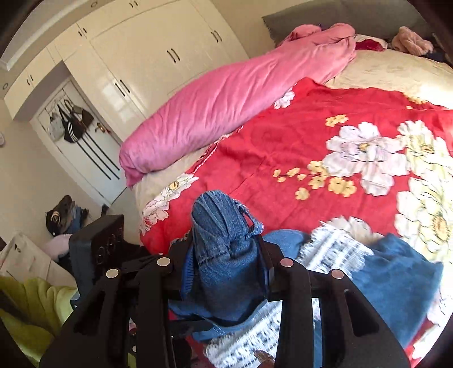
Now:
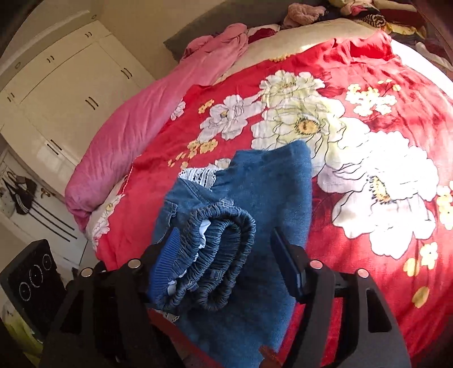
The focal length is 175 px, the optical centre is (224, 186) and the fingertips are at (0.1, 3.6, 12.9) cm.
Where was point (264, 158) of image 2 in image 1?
[413, 265]
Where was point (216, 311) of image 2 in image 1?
out of view
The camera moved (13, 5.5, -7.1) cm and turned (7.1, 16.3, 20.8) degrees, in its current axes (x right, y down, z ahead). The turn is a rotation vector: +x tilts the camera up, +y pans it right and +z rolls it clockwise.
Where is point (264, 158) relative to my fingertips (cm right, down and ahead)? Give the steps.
In image 1: (413, 265)
Lens distortion: too large to triangulate
Depth ≈ 18.9 cm
Right of the camera = (x − centre x) × depth / focal length = (264 − 224) × 18.9 / 175 = 4.3 cm
Down from the camera = (y − centre y) × depth / focal length = (158 − 186) × 18.9 / 175 = -3.0 cm
Offset = (right, down, depth) − fingertips = (4.3, -3.0, 18.9) − (0.1, 3.6, 12.9) = (4.2, -6.6, 6.0) cm
Between the fingers? no
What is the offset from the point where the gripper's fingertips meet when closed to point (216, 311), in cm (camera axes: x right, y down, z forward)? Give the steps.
In image 1: out of view, so can't triangulate
Depth ≈ 13.5 cm
Right of the camera ≈ -0.8 cm
Down from the camera ≈ 12.0 cm
Offset = (right, down, depth) − fingertips = (-0.8, 12.0, 13.5) − (0.1, 3.6, 12.9) = (-0.9, 8.4, 0.6) cm
Between the fingers? no
